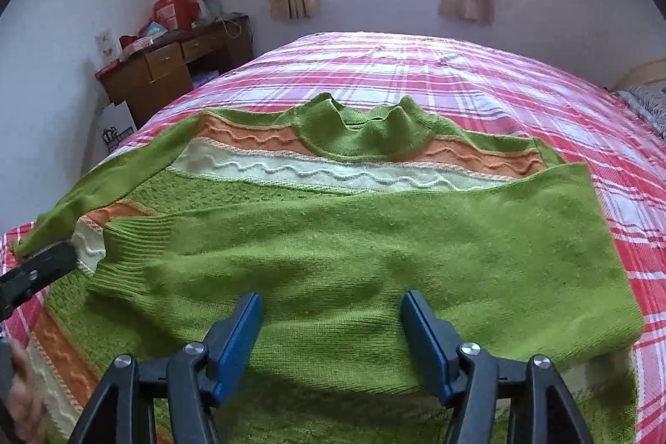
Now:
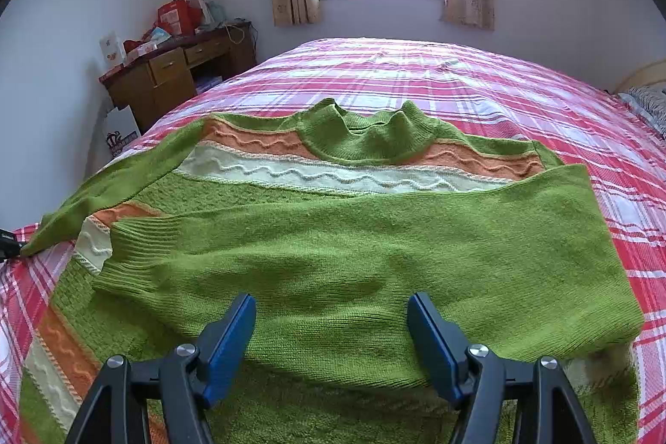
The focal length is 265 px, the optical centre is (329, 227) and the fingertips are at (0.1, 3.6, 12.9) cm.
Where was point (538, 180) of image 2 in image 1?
[540, 178]
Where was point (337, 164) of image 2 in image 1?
[334, 160]
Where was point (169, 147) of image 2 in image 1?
[163, 144]
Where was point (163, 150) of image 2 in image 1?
[157, 147]
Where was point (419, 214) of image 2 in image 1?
[418, 214]
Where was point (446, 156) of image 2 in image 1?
[446, 153]
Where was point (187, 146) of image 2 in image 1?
[181, 143]
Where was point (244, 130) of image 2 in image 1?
[238, 126]
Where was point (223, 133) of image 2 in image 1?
[217, 129]
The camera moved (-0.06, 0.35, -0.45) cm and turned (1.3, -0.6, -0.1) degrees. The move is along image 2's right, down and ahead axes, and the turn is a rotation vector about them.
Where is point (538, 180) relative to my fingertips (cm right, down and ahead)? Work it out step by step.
In image 1: (540, 178)
Lens distortion: too large to triangulate
Depth ≈ 15.3 cm
Right of the camera ≈ 16.0 cm
Down from the camera ≈ -3.6 cm
From the fingertips = (right, down, depth) − fingertips = (16.0, -3.6, 15.3) − (0.1, 3.6, 12.9) = (15.9, -7.2, 2.4) cm
Is that point where the fingertips would close? no
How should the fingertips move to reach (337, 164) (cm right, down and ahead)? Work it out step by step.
In image 1: (334, 160)
Lens distortion: small
With the camera's turn undone = (334, 160) rotated by (-1.3, 0.6, 0.1) degrees = (337, 166)
Parallax in y = 166 − 164 = 2 px, too small to triangulate
Depth ≈ 21.2 cm
Right of the camera ≈ 0.7 cm
Down from the camera ≈ -5.2 cm
From the fingertips = (right, down, depth) − fingertips = (0.7, -5.2, 21.2) − (0.1, 3.6, 12.9) = (0.6, -8.8, 8.3) cm
Is that point where the fingertips would close? no
